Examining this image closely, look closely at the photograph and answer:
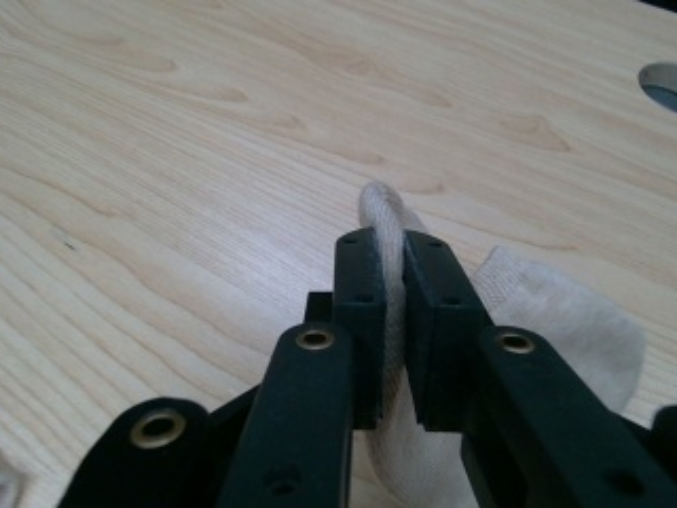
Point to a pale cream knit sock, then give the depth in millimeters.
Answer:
[538,307], 165 millimeters

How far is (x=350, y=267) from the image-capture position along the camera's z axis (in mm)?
92

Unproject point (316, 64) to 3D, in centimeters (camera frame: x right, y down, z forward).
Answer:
(-1.3, -11.0, 26.7)

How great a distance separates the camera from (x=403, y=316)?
0.096 meters

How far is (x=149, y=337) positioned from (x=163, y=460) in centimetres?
13.2

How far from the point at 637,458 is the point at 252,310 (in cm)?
15.0

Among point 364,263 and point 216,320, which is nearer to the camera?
point 364,263

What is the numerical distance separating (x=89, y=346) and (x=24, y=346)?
0.95 inches

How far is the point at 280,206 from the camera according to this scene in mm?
212

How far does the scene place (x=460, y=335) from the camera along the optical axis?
7.8cm

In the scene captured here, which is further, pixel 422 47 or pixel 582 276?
pixel 422 47

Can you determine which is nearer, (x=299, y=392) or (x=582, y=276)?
(x=299, y=392)

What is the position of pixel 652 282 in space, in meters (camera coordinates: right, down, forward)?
(0.137, 0.012, 0.195)

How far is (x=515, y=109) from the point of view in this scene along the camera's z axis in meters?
0.252

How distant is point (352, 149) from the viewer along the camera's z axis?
0.760 feet

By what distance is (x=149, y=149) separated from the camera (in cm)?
22.9

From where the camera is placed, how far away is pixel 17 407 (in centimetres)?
16.2

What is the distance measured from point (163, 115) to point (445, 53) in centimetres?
16.7
